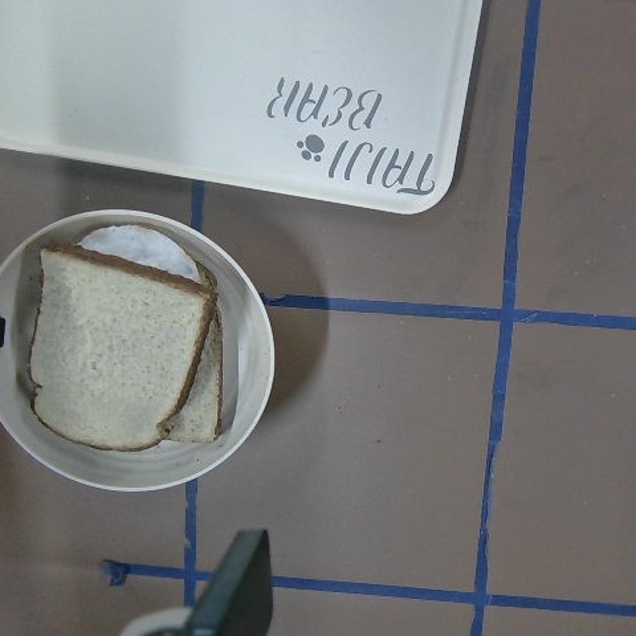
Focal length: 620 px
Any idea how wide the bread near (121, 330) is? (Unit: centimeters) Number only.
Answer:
10.7
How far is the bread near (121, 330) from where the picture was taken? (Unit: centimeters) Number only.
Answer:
41.7
